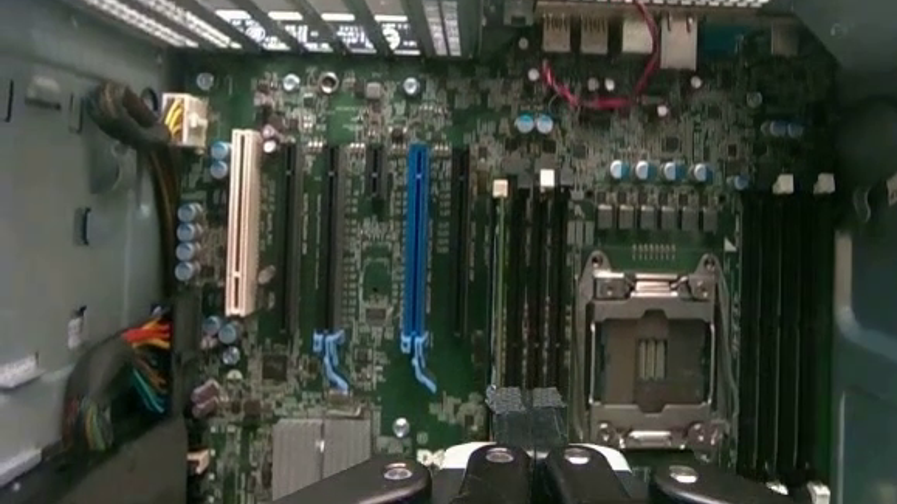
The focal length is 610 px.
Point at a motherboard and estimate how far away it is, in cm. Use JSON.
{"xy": [425, 245], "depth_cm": 29.2}
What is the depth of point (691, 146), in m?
0.304
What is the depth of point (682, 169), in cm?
30.2
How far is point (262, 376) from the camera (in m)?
0.292
